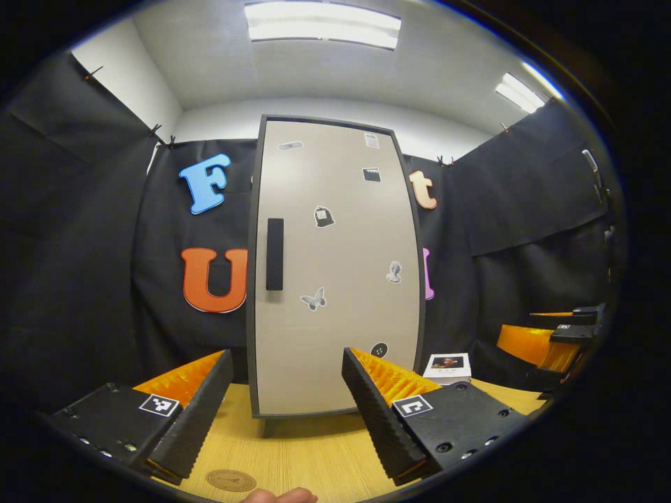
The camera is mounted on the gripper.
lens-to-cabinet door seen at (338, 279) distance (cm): 42.5
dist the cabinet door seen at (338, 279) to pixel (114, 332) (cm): 84.9
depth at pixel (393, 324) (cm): 44.0
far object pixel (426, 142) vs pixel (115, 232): pixel (426, 142)
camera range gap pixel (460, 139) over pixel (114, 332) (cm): 123.4
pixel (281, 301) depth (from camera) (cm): 38.4
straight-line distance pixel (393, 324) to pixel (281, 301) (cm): 24.0
